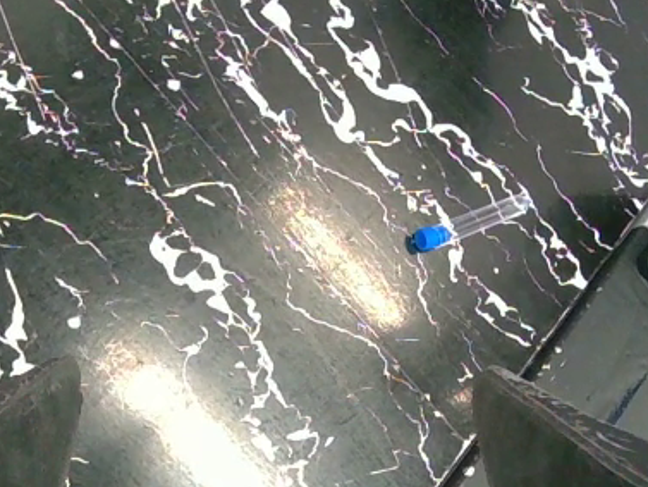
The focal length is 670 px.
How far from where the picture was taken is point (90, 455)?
0.296m

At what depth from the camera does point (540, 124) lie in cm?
46.2

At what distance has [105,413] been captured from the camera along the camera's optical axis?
30.3cm

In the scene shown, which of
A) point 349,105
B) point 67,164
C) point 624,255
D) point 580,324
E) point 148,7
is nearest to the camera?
point 67,164

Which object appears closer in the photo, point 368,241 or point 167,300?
point 167,300

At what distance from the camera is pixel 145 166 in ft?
1.121

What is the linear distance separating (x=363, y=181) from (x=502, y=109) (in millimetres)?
122

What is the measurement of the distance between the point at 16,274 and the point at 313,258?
0.152 metres

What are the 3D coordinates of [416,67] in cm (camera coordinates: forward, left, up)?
(43.0, -5.7, 10.9)

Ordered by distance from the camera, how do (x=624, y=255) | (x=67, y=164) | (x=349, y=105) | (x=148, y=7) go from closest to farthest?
(x=67, y=164) < (x=148, y=7) < (x=349, y=105) < (x=624, y=255)

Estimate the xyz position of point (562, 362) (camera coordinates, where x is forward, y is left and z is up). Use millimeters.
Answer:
(419, -148, -74)

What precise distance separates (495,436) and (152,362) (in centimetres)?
22.0

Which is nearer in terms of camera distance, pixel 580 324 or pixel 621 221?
pixel 580 324

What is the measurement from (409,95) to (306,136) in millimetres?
79

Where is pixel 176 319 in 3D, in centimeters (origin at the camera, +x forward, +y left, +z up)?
(32.9, 7.4, -3.8)

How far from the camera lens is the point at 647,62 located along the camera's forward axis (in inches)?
20.56

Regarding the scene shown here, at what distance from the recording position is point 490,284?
16.25 inches

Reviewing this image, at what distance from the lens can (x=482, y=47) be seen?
457mm

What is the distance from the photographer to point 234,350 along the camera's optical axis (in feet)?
1.105

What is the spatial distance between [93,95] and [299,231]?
128 mm

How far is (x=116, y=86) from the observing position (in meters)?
0.346

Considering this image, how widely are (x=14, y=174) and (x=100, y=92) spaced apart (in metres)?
0.062

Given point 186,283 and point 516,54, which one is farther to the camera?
point 516,54
